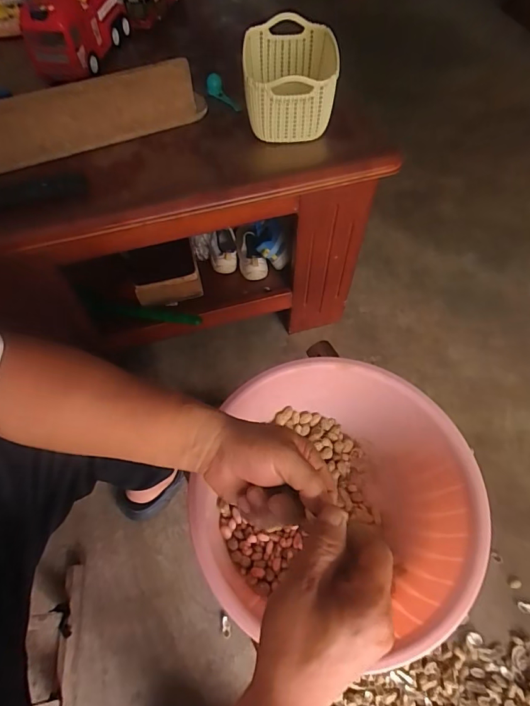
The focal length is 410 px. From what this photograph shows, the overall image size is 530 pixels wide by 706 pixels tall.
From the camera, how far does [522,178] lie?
47.73 inches

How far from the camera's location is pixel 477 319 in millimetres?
1003

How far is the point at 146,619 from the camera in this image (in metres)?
0.720

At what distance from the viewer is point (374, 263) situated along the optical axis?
107.9 cm

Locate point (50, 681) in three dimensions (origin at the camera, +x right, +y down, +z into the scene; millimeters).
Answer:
(-341, 519, 667)

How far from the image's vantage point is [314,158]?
0.630 meters

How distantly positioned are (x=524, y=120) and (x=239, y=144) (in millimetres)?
1191

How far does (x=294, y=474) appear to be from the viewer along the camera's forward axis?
0.337 meters

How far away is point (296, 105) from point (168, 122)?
21.4cm

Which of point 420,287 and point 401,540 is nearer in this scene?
point 401,540

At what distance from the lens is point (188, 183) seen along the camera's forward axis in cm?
60.9

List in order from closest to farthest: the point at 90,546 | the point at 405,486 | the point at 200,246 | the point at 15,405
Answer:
the point at 15,405
the point at 405,486
the point at 90,546
the point at 200,246

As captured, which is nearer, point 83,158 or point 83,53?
point 83,158

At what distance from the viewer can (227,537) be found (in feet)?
1.556

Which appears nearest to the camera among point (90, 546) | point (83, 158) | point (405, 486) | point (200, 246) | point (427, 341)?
point (405, 486)

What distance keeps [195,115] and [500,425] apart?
855mm

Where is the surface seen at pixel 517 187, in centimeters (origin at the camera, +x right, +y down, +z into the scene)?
(74.5, -49.4, 120.7)

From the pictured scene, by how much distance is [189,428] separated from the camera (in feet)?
1.179

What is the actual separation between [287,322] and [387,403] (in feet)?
1.739

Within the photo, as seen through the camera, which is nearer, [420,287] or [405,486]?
[405,486]

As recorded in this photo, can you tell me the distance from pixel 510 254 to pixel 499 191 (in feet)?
0.908

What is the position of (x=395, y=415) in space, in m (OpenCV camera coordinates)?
(0.159, 0.075, 0.509)

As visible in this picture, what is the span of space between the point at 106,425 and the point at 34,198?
41.0 cm
